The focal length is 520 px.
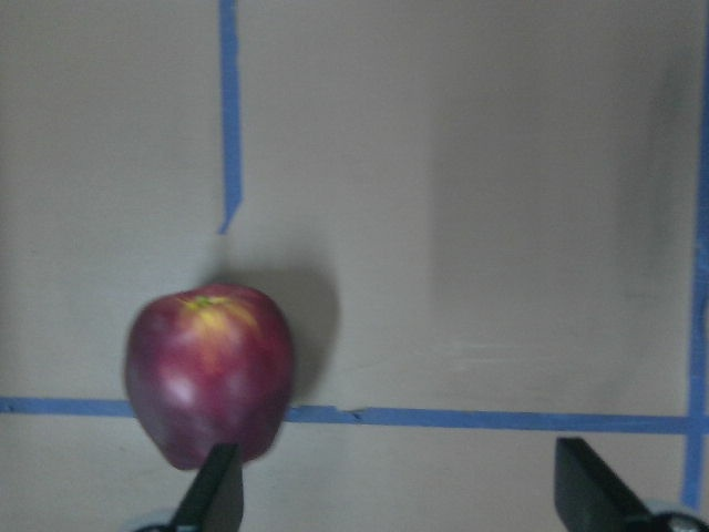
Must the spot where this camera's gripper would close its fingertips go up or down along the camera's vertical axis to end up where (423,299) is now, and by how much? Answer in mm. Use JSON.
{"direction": "up", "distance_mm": 40}

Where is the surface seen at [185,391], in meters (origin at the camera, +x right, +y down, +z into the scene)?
(-0.075, 0.055, 0.227)

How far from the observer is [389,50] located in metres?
0.261

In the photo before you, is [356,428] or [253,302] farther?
[356,428]

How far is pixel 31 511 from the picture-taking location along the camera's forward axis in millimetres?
305

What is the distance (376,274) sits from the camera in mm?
274

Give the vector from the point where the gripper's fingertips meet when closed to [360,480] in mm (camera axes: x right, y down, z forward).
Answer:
(-10, 62, 128)

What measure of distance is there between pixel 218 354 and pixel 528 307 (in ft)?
0.519

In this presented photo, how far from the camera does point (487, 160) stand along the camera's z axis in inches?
10.39

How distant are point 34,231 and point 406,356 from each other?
0.216 metres

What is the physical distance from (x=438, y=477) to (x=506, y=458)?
39 mm

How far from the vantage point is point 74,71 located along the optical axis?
274 millimetres

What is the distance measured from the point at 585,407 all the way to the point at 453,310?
0.087 m

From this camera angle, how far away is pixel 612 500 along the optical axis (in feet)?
0.367

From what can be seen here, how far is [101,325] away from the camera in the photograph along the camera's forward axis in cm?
28.9

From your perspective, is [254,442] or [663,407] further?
[663,407]

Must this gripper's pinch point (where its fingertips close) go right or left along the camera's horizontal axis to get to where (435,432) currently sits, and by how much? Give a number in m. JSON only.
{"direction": "right", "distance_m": 0.031}

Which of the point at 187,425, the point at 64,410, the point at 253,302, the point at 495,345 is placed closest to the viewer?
the point at 187,425

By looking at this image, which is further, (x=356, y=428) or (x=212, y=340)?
(x=356, y=428)

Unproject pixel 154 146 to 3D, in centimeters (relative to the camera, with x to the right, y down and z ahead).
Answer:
(-10.8, -6.4, 27.5)

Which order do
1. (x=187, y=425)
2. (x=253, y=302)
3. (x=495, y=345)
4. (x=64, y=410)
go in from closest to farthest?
(x=187, y=425)
(x=253, y=302)
(x=495, y=345)
(x=64, y=410)

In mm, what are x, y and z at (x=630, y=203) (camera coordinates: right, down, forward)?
(139, -32, 261)

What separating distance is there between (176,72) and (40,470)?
242mm

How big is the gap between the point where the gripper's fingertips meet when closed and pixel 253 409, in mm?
93

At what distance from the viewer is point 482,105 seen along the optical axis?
261 millimetres

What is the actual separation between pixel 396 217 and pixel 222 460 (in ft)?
0.546

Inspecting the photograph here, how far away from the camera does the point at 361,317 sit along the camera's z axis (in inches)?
10.93
